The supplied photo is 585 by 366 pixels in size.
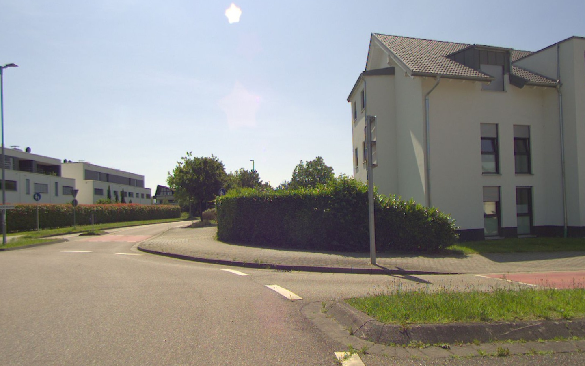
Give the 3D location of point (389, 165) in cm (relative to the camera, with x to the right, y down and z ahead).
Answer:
(514, -90, 2171)

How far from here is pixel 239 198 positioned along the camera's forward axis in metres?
16.4

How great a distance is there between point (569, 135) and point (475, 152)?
414 centimetres

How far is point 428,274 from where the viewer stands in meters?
9.48

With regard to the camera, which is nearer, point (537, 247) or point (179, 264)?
point (179, 264)

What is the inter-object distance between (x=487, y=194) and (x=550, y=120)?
457 centimetres

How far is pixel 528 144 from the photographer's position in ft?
65.0

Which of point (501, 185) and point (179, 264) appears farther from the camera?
point (501, 185)

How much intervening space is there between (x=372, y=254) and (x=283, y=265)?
3.16m

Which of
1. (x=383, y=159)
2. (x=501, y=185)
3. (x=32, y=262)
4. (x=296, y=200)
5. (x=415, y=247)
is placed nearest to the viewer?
(x=32, y=262)

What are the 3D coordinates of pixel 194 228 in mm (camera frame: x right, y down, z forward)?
(-6770, 3059, 27182)

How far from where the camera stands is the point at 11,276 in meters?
8.40

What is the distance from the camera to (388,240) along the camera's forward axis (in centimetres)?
1371

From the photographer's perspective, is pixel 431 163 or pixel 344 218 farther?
pixel 431 163

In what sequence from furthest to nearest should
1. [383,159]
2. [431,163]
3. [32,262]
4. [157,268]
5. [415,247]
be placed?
[383,159] → [431,163] → [415,247] → [32,262] → [157,268]

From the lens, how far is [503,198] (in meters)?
19.1

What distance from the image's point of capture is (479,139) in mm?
22503

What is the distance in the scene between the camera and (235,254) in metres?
12.5

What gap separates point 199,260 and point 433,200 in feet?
35.0

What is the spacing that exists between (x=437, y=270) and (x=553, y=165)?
42.0 feet

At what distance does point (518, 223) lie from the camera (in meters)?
20.9

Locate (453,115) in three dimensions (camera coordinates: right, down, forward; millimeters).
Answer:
(7111, -2843, 18322)

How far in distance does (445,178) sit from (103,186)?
60254 millimetres
